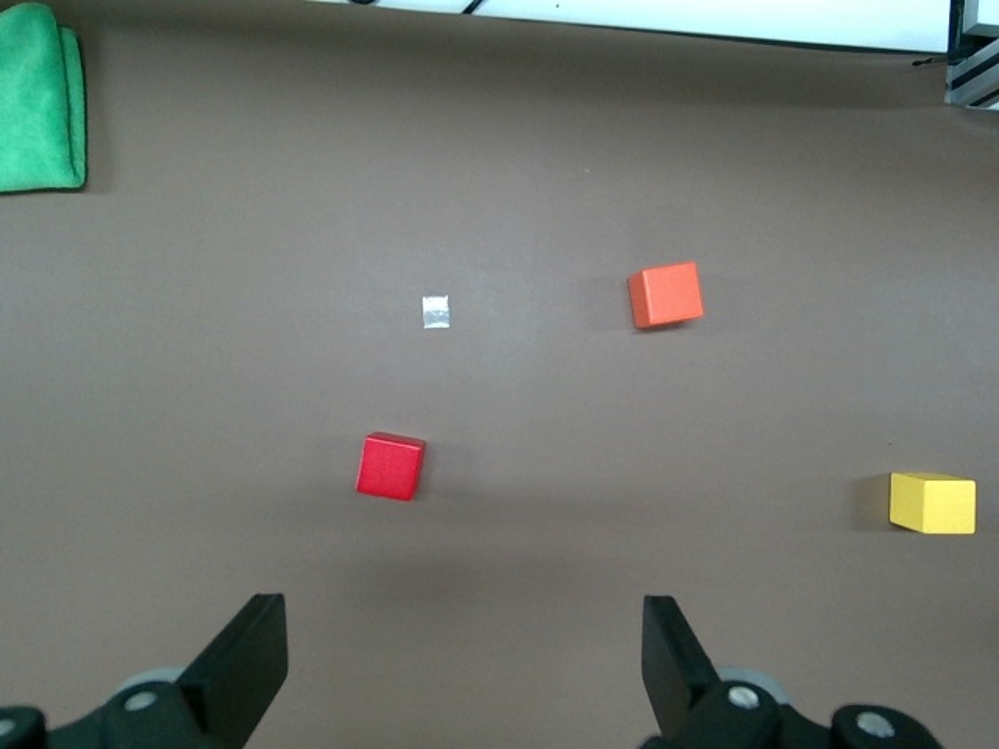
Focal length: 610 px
(1) Which side of the image would the green cloth @ (x=42, y=117) move toward on its way to the red block @ (x=391, y=456), the left or the right? Answer in JSON.
Solution: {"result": "right"}
(2) Is the orange cube @ (x=667, y=289) skinnier than 3 centimeters? Answer in JSON.
Solution: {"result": false}
(3) If the robot picked up the yellow cube @ (x=931, y=503), would it need to carry it left or right to reach the orange cube @ (x=667, y=289)? Answer in JSON.
Solution: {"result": "left"}
(4) In camera terms, the target is the green cloth @ (x=42, y=117): what left/right, up/down and forward/back move should the small white tag @ (x=434, y=305) make to get there? In centimeters, please. Roughly is fine. Count left and down and forward as positive. Answer in JSON.
Solution: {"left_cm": 34, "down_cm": -16, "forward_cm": -3}
